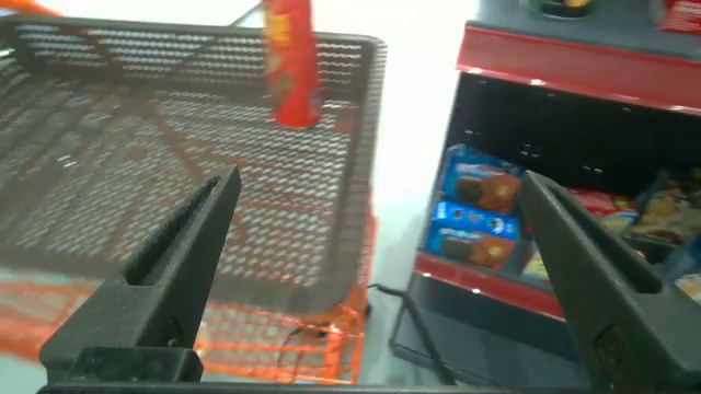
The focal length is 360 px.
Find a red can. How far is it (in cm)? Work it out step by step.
Position in the image: (291, 66)
Edge pixels: (266, 65), (315, 62)
Span in pixels = √((315 - 266)² + (65 - 62)²) = 49 px
Real span ≈ 5.1 cm
Depth = focal length × real span / span in pixels = 360 × 5.1 / 49 = 37.5 cm
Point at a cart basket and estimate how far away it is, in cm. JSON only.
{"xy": [110, 131], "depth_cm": 43.6}
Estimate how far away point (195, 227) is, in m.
0.097
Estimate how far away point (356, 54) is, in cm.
43.2
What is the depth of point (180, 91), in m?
0.488
